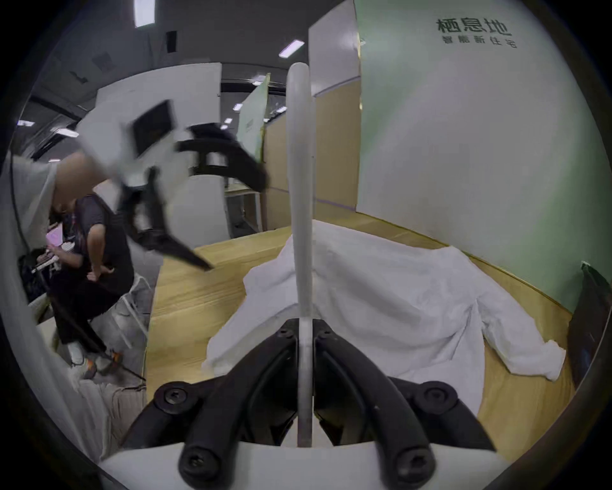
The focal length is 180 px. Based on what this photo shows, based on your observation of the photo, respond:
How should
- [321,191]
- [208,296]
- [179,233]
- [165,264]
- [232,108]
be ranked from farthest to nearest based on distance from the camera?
[232,108]
[179,233]
[321,191]
[165,264]
[208,296]

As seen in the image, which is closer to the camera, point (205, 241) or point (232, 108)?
point (205, 241)

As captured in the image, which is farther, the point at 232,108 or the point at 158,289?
the point at 232,108

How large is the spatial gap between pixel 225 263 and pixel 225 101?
6718mm

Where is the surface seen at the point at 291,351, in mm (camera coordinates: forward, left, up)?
(77, 7, -51)

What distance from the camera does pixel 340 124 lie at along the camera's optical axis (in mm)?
761

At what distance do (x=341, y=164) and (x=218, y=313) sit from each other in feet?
2.743

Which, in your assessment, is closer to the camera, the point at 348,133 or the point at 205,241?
the point at 348,133

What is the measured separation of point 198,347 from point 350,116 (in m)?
0.971

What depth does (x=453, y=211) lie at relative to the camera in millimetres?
441

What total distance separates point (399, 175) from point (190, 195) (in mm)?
1538

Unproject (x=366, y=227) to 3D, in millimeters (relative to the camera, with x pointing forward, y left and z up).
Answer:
(627, -216, 63)

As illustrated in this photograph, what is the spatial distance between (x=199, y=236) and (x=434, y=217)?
175.9 cm

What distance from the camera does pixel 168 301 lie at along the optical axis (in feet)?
0.884

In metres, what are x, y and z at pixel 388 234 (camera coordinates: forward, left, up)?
(0.567, -0.277, 0.035)

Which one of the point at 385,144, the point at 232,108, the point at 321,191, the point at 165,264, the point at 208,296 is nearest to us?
the point at 208,296

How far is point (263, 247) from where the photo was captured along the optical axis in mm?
488

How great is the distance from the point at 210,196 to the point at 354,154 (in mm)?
1251

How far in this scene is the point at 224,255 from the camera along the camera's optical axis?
0.446 meters

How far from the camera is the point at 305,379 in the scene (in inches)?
2.92

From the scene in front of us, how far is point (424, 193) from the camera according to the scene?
51.9cm

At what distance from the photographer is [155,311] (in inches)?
9.44

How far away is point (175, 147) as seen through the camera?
0.120 meters
